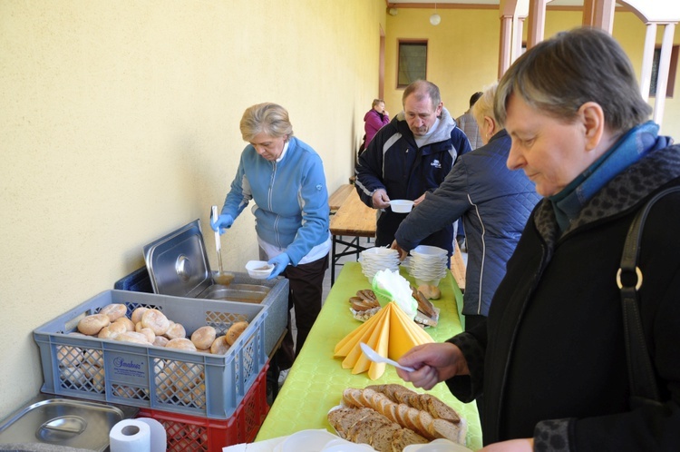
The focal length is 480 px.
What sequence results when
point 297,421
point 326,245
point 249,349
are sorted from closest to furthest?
point 297,421
point 249,349
point 326,245

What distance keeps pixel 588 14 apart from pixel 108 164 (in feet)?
9.19

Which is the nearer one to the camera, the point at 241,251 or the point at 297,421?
the point at 297,421

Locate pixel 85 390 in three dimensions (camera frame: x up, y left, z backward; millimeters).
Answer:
(-518, 801, -1526)

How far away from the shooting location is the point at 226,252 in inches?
116

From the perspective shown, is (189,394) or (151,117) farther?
(151,117)

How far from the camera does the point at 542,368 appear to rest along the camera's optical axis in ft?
2.55

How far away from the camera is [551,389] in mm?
766

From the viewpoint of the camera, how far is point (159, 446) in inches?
43.5

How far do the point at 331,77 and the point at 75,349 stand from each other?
5.26 m

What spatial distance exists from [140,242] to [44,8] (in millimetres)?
939

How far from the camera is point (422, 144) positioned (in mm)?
2971

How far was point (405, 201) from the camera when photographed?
2.70m

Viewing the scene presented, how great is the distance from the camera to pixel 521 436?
82cm

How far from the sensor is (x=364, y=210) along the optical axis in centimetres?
457

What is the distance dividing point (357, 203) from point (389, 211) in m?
1.82

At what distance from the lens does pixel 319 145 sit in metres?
5.58

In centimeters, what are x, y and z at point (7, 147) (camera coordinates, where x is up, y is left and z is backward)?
(22, 95, -138)

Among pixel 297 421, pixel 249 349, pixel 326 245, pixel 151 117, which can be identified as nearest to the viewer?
pixel 297 421

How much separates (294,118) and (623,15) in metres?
12.3

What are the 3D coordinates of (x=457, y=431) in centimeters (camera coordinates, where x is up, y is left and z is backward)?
(-50, -29, -118)

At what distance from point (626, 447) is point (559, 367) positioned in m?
0.14

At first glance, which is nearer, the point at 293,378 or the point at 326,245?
the point at 293,378
